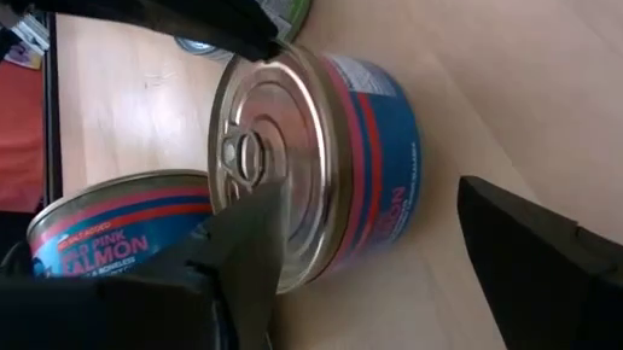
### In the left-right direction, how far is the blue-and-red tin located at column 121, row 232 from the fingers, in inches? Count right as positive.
-3.6

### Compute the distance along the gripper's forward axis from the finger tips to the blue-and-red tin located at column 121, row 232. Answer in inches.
1.1

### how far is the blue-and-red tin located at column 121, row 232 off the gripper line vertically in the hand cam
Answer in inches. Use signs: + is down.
+1.2

